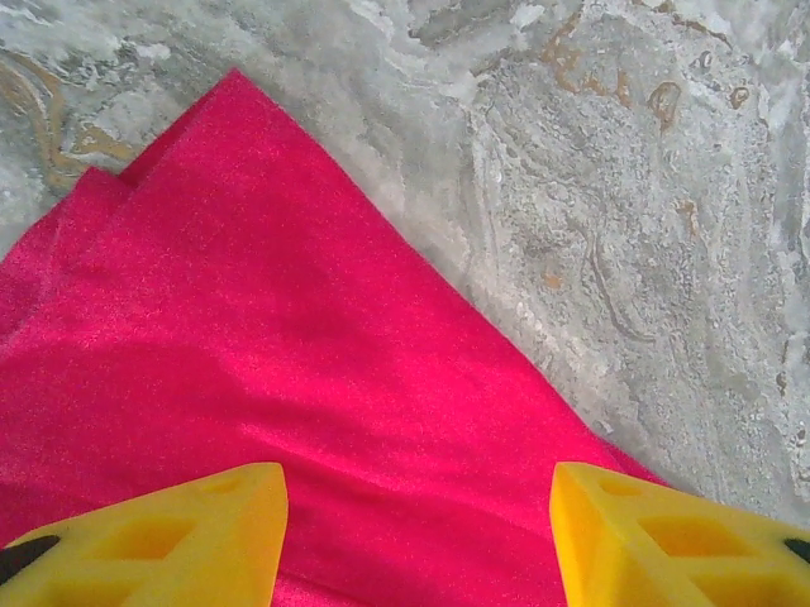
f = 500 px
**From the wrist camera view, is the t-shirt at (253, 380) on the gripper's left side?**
Yes

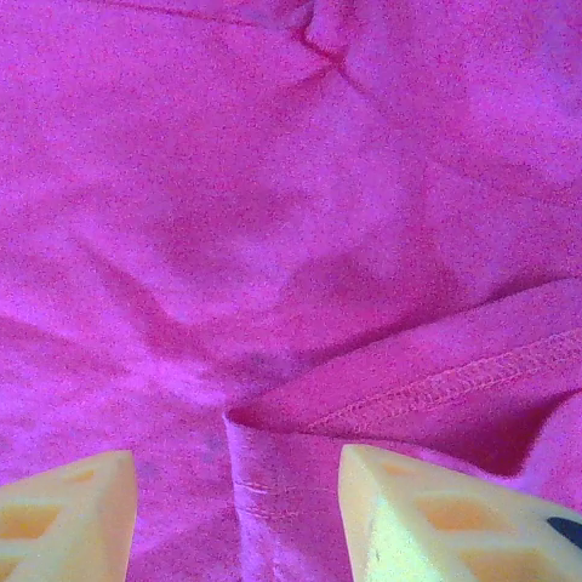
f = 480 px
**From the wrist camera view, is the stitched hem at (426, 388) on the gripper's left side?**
No

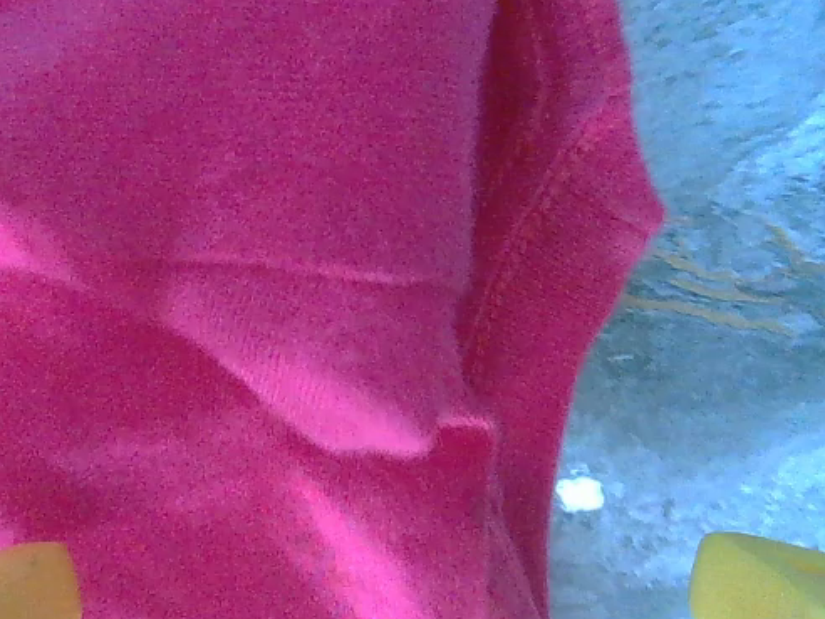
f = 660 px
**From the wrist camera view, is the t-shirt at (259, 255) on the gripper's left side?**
Yes

